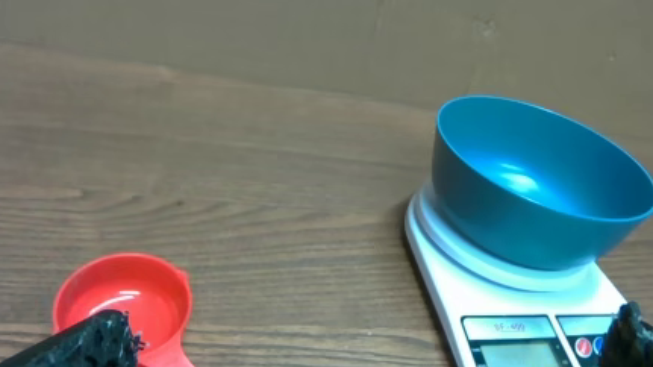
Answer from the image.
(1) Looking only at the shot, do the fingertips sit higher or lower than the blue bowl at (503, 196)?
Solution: The fingertips are lower in the shot.
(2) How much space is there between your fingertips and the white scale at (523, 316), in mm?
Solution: The gap is 259 millimetres.
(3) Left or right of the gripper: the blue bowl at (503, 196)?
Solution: I'm going with right.
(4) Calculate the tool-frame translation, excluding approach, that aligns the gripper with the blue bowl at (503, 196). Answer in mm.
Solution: Aligning the claw with the blue bowl at (503, 196) in the gripper's frame takes 78 millimetres to the right and 78 millimetres down.
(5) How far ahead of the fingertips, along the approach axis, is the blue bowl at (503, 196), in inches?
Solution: It's 7.6 inches.
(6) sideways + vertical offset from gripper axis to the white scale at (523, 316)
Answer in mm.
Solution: The gripper should go 98 millimetres to the right and 161 millimetres down.
